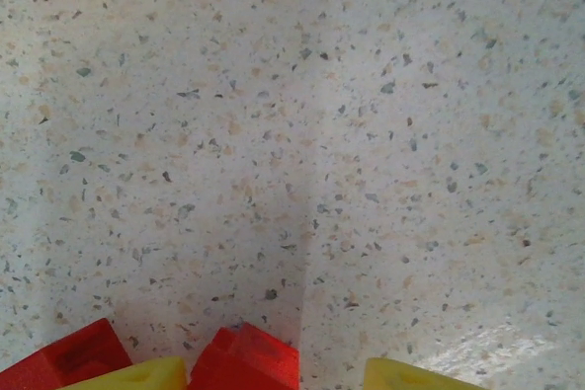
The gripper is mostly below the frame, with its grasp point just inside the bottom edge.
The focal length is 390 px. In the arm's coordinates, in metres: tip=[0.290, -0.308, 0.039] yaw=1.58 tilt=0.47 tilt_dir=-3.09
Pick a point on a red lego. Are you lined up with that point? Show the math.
Red lego: at (239, 389)
Spot straight below the gripper: (273, 377)
Offset right in the picture: about -0.008 m
Offset up in the picture: about -0.002 m
Picture right, in the arm's axes = (cos(yaw), sin(yaw)) = (cos(1.58), sin(1.58)) = (-0.009, 1.000)
Picture up, in the arm's axes = (-sin(yaw), cos(yaw)) = (-1.000, -0.009)
Move = offset right * picture right + offset up * picture up = -0.008 * (-0.009, 1.000) + (-0.002) * (-1.000, -0.009) = (0.002, -0.008) m
Target = tip + move = (0.290, -0.308) + (0.002, -0.008) = (0.292, -0.316) m
Distance to move = sqrt(0.002^2 + (-0.008)^2) = 0.008 m
Lined up (within 0.02 m)? 0.008 < 0.02, so yes
